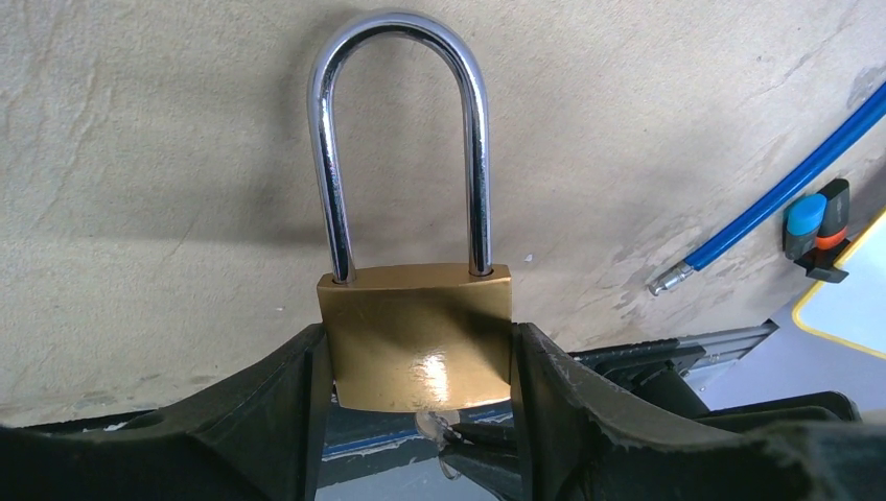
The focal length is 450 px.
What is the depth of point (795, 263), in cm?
46.1
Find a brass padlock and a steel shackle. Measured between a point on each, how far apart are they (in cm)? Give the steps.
Brass padlock: pixel (416, 317), depth ≈ 13.1 cm
Steel shackle: pixel (401, 23), depth ≈ 10.6 cm
Gap across the image ≈ 7.3 cm
Depth gap = 13.1 - 10.6 = 2.5 cm
Distance = sqrt(gap across the image^2 + depth gap^2) = sqrt(7.3^2 + 2.5^2) = 7.7 cm
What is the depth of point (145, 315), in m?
0.155
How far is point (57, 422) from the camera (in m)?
0.173
